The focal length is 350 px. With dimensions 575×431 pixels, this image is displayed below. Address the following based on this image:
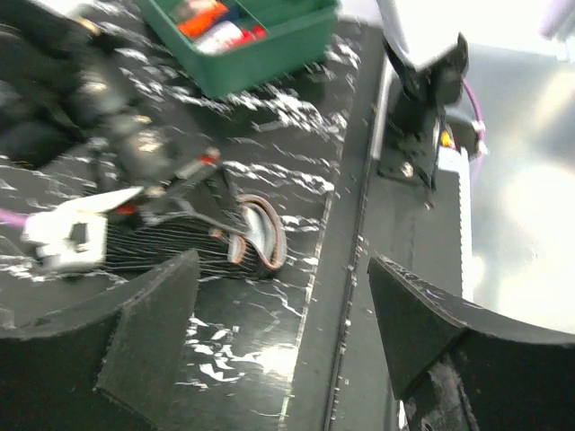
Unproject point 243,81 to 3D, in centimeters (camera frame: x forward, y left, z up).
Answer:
(49.8, 6.5, 19.6)

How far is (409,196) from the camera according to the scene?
17.11 inches

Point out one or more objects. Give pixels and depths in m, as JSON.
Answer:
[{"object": "metal rail", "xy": [355, 233], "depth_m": 0.412}, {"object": "underwear", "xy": [171, 247], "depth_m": 0.385}]

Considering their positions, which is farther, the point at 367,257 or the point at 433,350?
the point at 367,257

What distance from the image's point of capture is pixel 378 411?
1.035ft

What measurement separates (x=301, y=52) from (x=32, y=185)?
402 millimetres

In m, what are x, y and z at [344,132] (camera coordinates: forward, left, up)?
(0.489, -0.078, 0.121)

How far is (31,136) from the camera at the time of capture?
27.5 centimetres

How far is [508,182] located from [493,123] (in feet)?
0.36

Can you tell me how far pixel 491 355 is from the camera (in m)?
0.06

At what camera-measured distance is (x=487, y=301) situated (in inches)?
14.60

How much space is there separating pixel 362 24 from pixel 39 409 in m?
0.71

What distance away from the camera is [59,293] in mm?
356

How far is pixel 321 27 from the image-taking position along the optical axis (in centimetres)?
50.2

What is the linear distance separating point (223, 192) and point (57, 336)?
0.29 metres

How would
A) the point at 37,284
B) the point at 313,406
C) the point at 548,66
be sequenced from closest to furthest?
the point at 313,406 < the point at 37,284 < the point at 548,66

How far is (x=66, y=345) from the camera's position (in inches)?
2.40

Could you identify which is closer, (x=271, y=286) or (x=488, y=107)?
(x=271, y=286)
